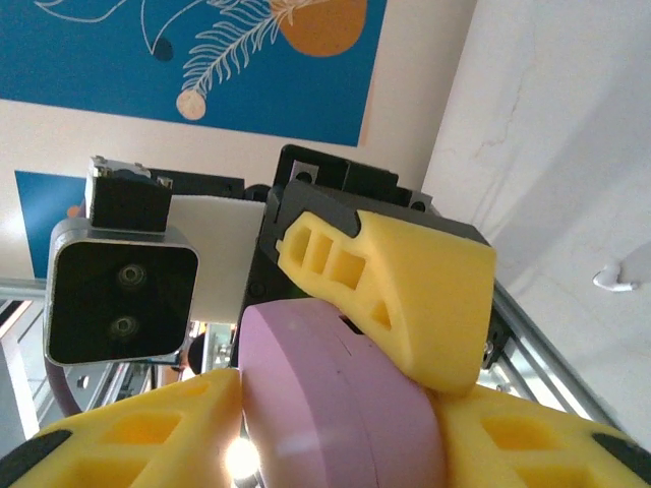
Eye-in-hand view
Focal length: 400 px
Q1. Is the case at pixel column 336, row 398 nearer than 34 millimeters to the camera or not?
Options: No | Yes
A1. No

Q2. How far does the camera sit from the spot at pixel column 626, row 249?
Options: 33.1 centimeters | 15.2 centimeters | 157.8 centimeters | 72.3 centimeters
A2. 33.1 centimeters

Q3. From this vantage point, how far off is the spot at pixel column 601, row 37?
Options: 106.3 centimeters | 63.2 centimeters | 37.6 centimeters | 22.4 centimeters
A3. 37.6 centimeters

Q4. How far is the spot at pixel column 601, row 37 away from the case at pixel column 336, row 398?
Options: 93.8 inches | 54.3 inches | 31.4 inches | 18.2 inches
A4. 18.2 inches

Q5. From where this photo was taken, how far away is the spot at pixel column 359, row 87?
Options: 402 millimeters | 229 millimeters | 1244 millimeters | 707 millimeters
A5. 707 millimeters

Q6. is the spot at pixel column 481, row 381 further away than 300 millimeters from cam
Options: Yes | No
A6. Yes

